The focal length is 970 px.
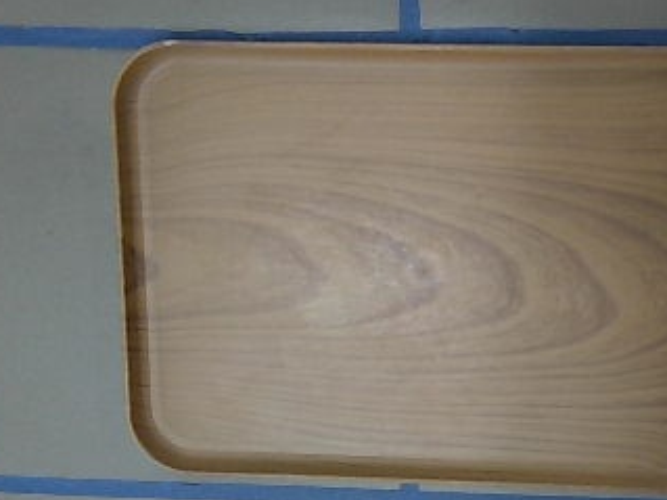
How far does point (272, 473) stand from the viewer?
0.520 m

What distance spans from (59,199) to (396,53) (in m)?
0.188

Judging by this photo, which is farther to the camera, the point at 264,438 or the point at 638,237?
the point at 264,438

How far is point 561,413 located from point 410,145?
157 mm

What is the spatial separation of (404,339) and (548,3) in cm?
18.1

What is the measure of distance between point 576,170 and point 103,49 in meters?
0.242

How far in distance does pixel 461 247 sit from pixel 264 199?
0.102 metres

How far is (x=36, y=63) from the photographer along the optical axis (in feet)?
1.669

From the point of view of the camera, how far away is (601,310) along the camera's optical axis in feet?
1.566

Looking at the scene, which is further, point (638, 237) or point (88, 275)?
point (88, 275)

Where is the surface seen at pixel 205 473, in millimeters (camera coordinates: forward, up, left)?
(522, -119, 67)

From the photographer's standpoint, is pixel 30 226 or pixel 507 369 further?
pixel 30 226

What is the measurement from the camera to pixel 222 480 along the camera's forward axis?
0.526m

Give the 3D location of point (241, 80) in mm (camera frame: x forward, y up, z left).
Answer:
(491, 83, 45)

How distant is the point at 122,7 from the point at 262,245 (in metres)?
0.135

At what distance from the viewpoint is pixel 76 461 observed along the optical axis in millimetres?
539

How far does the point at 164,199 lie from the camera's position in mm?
506

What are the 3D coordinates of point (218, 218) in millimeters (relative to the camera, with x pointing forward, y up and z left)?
(503, 16, 58)

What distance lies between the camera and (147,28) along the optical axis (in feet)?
1.630

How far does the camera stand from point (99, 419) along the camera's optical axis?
1.748 ft

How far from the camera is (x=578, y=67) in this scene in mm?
462
